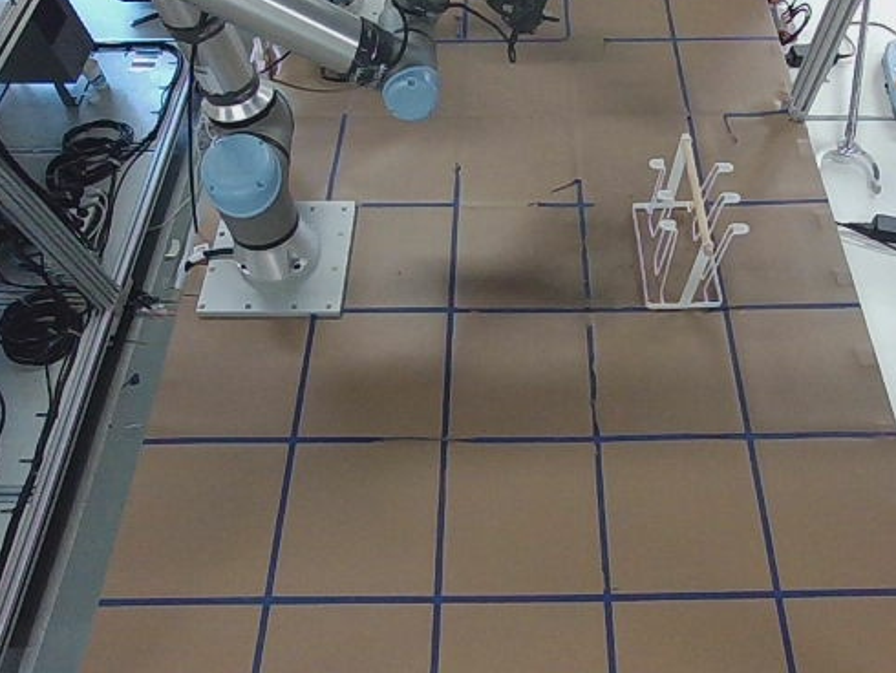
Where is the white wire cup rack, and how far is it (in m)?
(681, 247), 1.227 m
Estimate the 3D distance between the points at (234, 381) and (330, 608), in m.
0.408
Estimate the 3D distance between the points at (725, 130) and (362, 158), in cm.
74.3
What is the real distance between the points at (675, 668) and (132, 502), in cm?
82.2
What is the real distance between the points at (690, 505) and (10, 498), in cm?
168.0
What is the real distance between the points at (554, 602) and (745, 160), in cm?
92.7
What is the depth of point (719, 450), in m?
1.049
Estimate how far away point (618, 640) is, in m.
0.913
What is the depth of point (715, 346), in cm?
114.1
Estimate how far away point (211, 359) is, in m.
1.132
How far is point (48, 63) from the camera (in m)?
2.232
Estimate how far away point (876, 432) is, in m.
1.055
